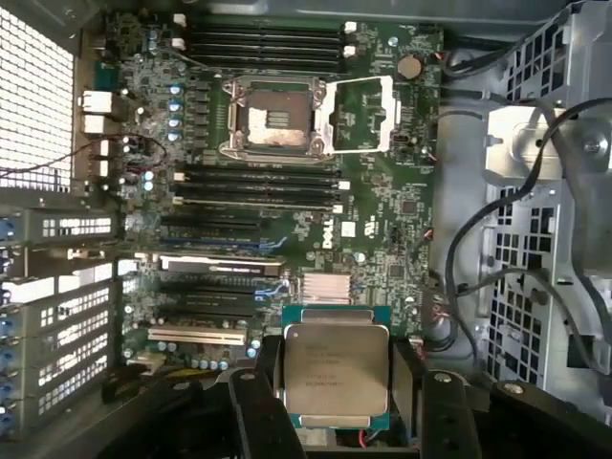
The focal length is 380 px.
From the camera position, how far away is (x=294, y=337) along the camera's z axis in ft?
0.509

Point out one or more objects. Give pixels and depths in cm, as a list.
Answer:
- green board (382, 240): 34.4 cm
- cpu (335, 374): 15.5 cm

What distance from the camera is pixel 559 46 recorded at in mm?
269

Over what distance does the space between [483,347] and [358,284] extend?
5.38 inches

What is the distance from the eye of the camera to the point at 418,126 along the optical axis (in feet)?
1.111

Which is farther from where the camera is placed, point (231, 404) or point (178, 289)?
point (178, 289)

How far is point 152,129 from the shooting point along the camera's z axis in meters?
0.340

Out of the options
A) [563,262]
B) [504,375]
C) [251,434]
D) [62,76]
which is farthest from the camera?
[504,375]

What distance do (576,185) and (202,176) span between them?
10.98 inches

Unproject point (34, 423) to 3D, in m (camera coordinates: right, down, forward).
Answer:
(-0.183, 0.127, 0.252)

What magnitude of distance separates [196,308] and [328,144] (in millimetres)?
189

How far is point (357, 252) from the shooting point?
0.342 m

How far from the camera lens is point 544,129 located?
25.7 centimetres

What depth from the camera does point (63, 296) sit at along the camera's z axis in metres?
0.276

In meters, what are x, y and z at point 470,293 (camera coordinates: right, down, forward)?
(0.148, 0.053, 0.339)

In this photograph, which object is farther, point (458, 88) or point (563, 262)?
point (458, 88)

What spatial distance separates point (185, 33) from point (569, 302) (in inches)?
14.64

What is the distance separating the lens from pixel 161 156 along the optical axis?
340mm
